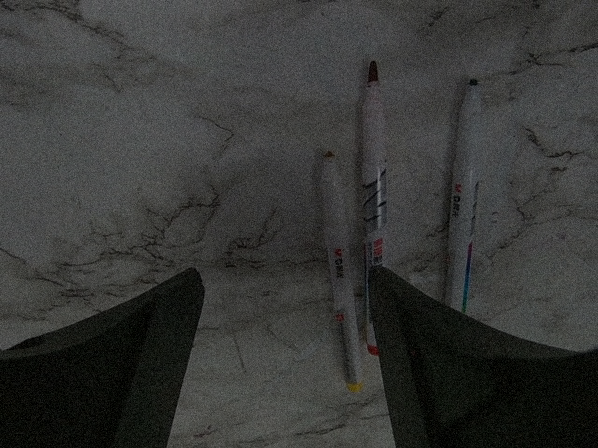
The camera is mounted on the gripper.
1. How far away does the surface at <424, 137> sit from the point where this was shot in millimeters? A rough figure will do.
145
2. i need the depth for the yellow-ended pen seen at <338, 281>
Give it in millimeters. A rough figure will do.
164
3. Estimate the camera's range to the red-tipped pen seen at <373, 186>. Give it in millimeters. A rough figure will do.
143
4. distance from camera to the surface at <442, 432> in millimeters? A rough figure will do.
76
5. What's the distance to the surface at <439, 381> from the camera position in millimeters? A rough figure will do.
77
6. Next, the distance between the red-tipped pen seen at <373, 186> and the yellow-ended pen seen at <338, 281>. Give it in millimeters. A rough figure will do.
47
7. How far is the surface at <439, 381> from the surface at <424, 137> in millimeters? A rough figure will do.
99
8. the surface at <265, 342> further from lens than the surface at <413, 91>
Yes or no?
Yes.
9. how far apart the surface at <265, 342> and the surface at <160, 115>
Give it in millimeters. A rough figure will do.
117
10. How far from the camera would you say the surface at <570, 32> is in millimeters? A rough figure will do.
132
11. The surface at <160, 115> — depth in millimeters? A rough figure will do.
134
